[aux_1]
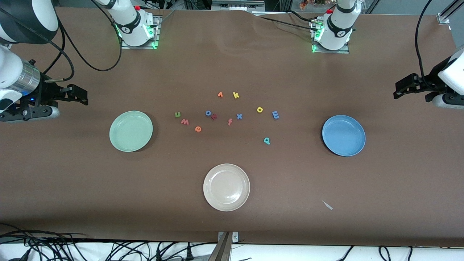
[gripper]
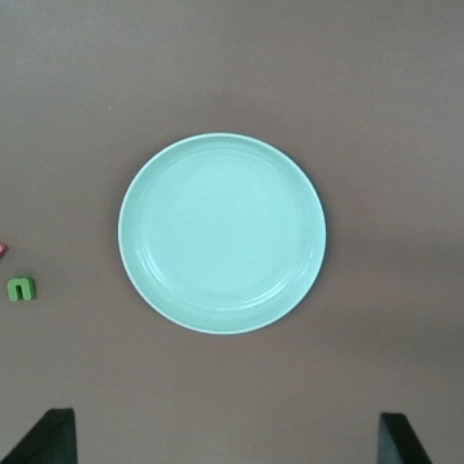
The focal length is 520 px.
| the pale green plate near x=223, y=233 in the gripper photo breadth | 20cm |
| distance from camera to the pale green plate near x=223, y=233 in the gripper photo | 52cm |
